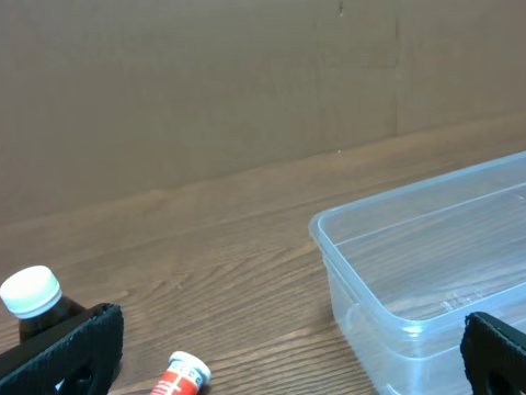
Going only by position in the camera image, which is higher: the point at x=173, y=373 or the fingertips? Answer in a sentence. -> In the camera image, the fingertips appear higher than the point at x=173, y=373.
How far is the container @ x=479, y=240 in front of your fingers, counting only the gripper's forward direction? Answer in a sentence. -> That'd be 0.233 m.
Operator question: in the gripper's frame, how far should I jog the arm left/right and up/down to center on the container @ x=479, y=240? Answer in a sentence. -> The gripper should go 0.189 m right and 0.123 m down.
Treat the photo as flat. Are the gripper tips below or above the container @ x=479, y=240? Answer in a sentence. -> The gripper tips appear below the container @ x=479, y=240 in the photo.
